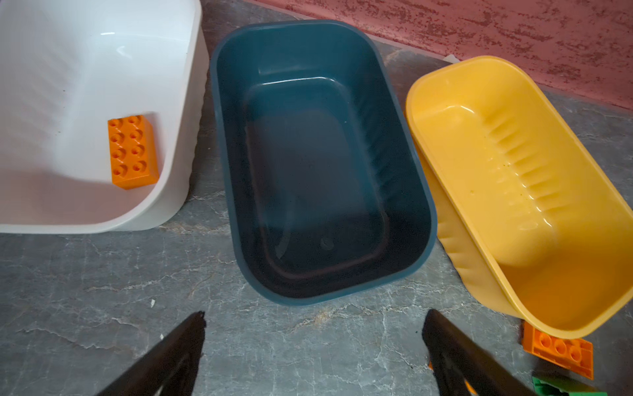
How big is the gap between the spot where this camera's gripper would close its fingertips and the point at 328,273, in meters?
0.126

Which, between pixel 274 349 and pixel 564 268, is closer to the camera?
pixel 274 349

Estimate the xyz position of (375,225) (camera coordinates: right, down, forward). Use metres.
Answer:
(0.066, 0.029, 0.240)

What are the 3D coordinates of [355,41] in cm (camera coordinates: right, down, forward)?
(4.4, -15.2, 23.4)

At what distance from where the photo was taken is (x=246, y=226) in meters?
0.191

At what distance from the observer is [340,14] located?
0.333 metres

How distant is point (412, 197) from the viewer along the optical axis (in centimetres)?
20.4

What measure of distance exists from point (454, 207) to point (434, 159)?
42 mm

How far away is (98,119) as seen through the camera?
0.237m

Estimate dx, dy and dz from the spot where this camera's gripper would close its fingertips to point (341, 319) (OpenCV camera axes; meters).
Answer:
(0.027, 0.061, 0.122)

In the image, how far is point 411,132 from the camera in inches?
8.14

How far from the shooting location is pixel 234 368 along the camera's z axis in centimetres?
19.6

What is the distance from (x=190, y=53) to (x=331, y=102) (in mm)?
153

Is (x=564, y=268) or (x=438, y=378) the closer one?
(x=438, y=378)

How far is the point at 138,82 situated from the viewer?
0.254 meters

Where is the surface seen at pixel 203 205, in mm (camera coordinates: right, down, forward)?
(-114, 8, 230)

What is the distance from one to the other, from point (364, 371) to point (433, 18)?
0.415m

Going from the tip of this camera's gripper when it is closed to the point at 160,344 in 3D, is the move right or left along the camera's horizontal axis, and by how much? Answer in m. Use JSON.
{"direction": "left", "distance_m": 0.051}

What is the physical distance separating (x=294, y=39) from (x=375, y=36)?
0.173 m

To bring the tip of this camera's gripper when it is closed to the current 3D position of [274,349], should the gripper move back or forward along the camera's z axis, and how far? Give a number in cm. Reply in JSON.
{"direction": "forward", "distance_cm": 10.9}

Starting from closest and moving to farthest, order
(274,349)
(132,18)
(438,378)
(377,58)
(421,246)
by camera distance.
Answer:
1. (438,378)
2. (421,246)
3. (274,349)
4. (377,58)
5. (132,18)

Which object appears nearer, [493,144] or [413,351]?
[413,351]

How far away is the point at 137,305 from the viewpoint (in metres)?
0.200

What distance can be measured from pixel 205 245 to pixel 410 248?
194 millimetres

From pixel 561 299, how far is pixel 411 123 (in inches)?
8.21

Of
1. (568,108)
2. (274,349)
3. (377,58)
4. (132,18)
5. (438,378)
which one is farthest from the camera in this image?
(568,108)

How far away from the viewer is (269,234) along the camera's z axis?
226 mm
